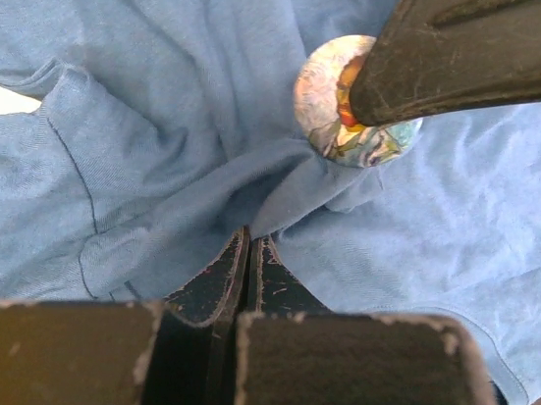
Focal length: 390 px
From where the camera stands, is the point at (403,106) or the point at (45,243) closer?
1: the point at (403,106) 2: the point at (45,243)
1
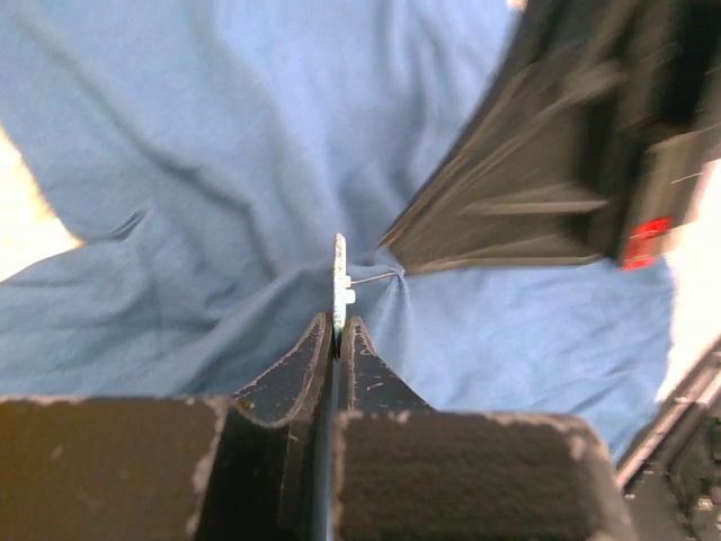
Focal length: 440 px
From where the camera stands, is the point at (90,382) or the point at (668,165) closer?
1: the point at (668,165) 2: the point at (90,382)
1
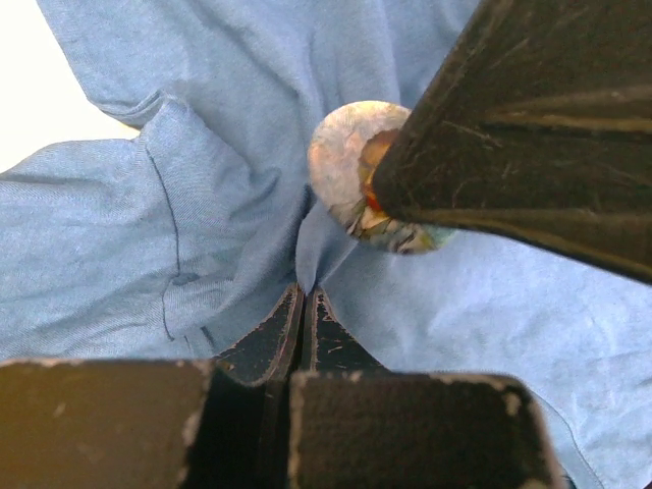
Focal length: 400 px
From where the camera stands, is the point at (151,221) or the point at (352,342) closer?
1: the point at (151,221) 2: the point at (352,342)
2
